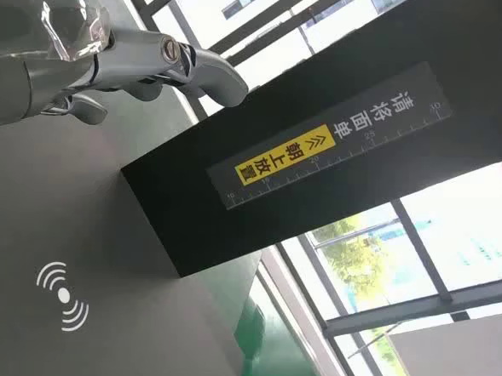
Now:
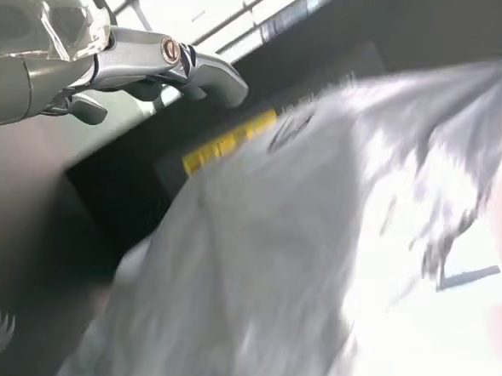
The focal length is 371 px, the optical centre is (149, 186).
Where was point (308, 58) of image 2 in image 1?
[359, 77]
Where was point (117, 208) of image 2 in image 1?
[171, 211]
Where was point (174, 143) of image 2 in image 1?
[227, 152]
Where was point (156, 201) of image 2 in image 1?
[208, 205]
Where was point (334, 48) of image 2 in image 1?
[385, 68]
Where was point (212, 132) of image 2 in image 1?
[264, 143]
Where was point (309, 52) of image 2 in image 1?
[360, 72]
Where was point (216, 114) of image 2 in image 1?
[269, 127]
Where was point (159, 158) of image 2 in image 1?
[213, 166]
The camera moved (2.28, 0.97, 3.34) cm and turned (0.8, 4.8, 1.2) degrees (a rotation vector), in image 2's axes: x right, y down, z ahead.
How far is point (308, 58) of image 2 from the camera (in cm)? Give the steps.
Same point in image 1: (359, 77)
Lens distortion: small
With the camera's turn undone = (359, 77) rotated by (-0.8, -4.8, -1.2) degrees = (317, 83)
Shift in y = 83 - 58 = 25 px
Pixels from centre = 83 - 186 = -103 px
Depth = (focal length * move down - pixels from centre * move ahead) / shift = (371 * 0.97 - (-103) * 3.34) / 25 = (359.87 - (-344.02)) / 25 = 703.89 / 25 = 28.2 cm
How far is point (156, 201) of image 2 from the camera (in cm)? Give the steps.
Same point in image 1: (208, 205)
Lens distortion: small
With the camera's turn undone = (208, 205) rotated by (-0.8, -4.8, -1.2) degrees = (177, 209)
Shift in x = 177 - 156 = 21 px
Pixels from centre = 177 - 149 = 28 px
Depth = (focal length * move right - pixels from centre * move ahead) / shift = (371 * 2.28 - 28 * 3.34) / 21 = (845.88 - 93.52) / 21 = 752.36 / 21 = 35.8 cm
